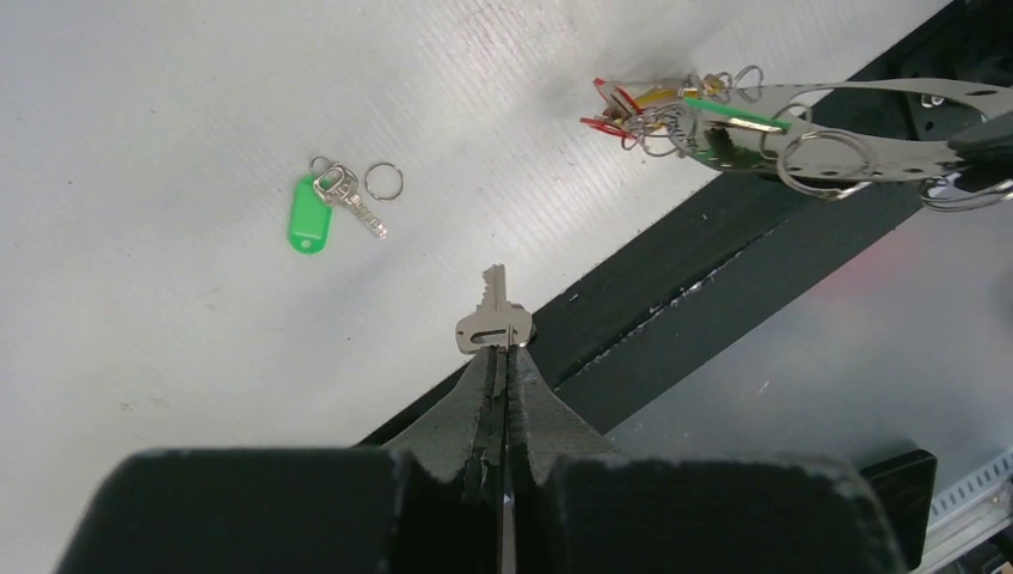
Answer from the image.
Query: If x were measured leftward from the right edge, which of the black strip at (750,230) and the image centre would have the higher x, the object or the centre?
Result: the centre
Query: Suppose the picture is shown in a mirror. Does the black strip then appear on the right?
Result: no
